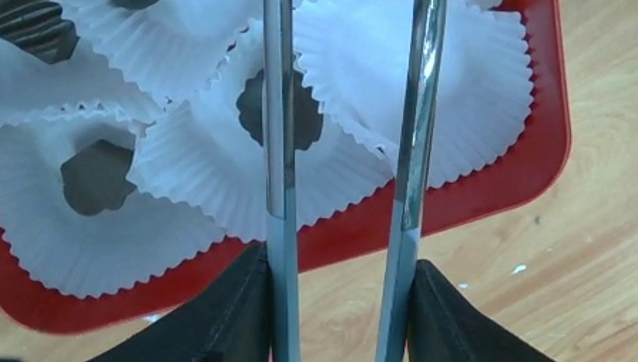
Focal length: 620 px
| 3D distance between the point at [460, 312] and the point at [493, 184] | 107 mm |
| the point at [464, 113]–the point at [492, 272] distance | 89 mm |
| lens-to-point at [116, 168] distance | 218 mm |
| measured distance the point at [249, 211] to the point at [116, 168] | 50 mm |
| the point at [464, 113] or the point at [460, 312] in front | The point at [460, 312] |
| camera-to-point at [141, 123] distance | 202 mm |
